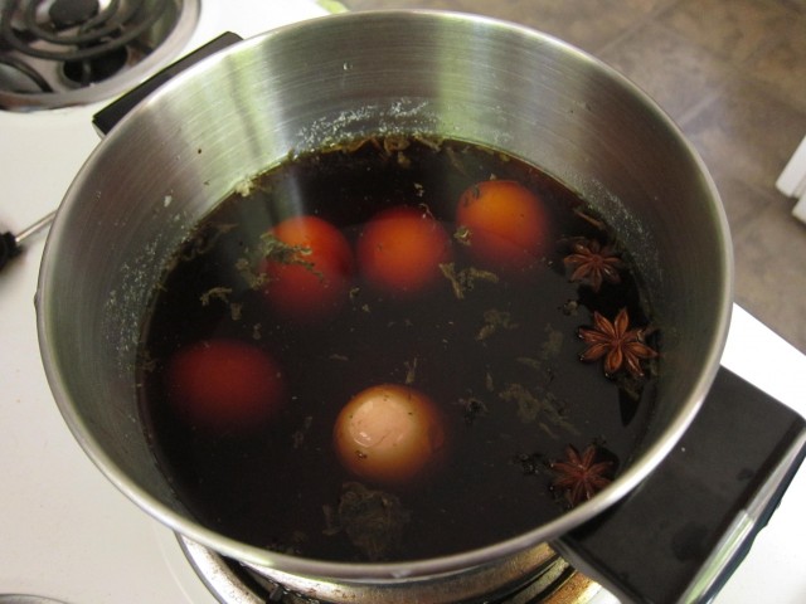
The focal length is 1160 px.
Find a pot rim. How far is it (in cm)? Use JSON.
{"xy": [388, 568], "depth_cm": 35.7}
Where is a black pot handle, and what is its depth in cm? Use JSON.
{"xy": [158, 81], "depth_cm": 49.1}
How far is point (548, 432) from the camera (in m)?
0.466
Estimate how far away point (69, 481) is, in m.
0.466
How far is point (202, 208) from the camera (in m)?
0.533
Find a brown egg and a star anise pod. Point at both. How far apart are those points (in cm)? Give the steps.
Brown egg: at (388, 433), depth ≈ 45.9 cm
Star anise pod: at (616, 344), depth ≈ 47.9 cm
Difference in the image plane ≈ 10.1 cm
Depth difference = 47.9 − 45.9 = 2.0 cm
Distance = √(difference in the image plane² + depth difference²) = √(10.1² + 2.0²) = 10.3 cm
